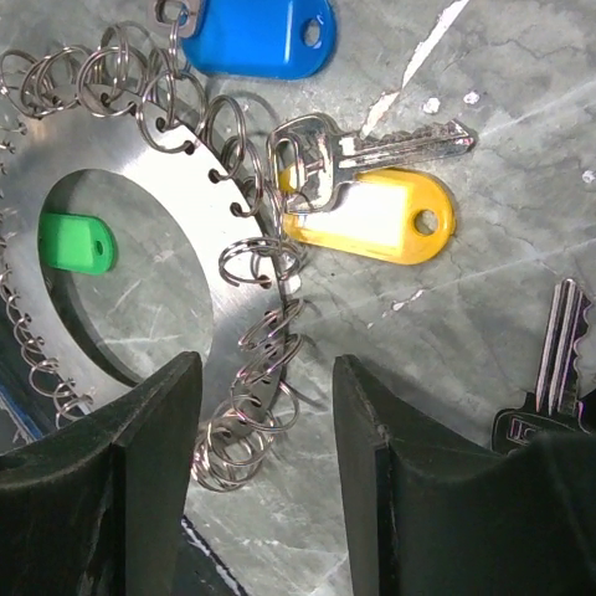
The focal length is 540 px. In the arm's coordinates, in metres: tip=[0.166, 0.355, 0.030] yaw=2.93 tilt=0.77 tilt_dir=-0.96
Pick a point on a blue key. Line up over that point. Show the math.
Blue key: at (265, 37)
Going straight down, the gripper lands at: (303, 339)
Offset right in the image ≈ -0.010 m
Offset up in the image ≈ 0.083 m
Image right, in the arm's axes = (cos(yaw), sin(yaw)) = (cos(2.93), sin(2.93)) = (-0.978, 0.210)
Image up, in the arm's axes = (-sin(yaw), cos(yaw)) = (-0.210, -0.978)
Move = offset right × image right + offset up × image up = -0.010 × (-0.978, 0.210) + 0.083 × (-0.210, -0.978) = (-0.008, -0.083) m
Goal = tip + move = (0.166, 0.355) + (-0.008, -0.083) = (0.158, 0.272) m
Length of the move = √((-0.008)² + (-0.083)²) = 0.083 m
Lined up before the move (within 0.02 m)? 0.083 ≥ 0.02, so no
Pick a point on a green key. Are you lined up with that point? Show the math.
Green key: at (78, 247)
Going straight down, the gripper lands at: (303, 339)
Offset right in the image ≈ -0.101 m
Offset up in the image ≈ 0.014 m
Image right, in the arm's axes = (cos(yaw), sin(yaw)) = (cos(2.93), sin(2.93)) = (-0.978, 0.210)
Image up, in the arm's axes = (-sin(yaw), cos(yaw)) = (-0.210, -0.978)
Move = offset right × image right + offset up × image up = -0.101 × (-0.978, 0.210) + 0.014 × (-0.210, -0.978) = (0.096, -0.035) m
Goal = tip + move = (0.166, 0.355) + (0.096, -0.035) = (0.262, 0.320) m
Length of the move = √(0.096² + (-0.035)²) = 0.102 m
Lined up (within 0.02 m)? 0.102 ≥ 0.02, so no
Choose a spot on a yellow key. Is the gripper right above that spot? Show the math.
Yellow key: at (368, 229)
Going straight down, the gripper lands at: (303, 339)
Offset right in the image ≈ 0.020 m
Offset up in the image ≈ 0.038 m
Image right, in the arm's axes = (cos(yaw), sin(yaw)) = (cos(2.93), sin(2.93)) = (-0.978, 0.210)
Image up, in the arm's axes = (-sin(yaw), cos(yaw)) = (-0.210, -0.978)
Move = offset right × image right + offset up × image up = 0.020 × (-0.978, 0.210) + 0.038 × (-0.210, -0.978) = (-0.028, -0.033) m
Goal = tip + move = (0.166, 0.355) + (-0.028, -0.033) = (0.138, 0.322) m
Length of the move = √((-0.028)² + (-0.033)²) = 0.043 m
Lined up (within 0.02 m)? 0.043 ≥ 0.02, so no
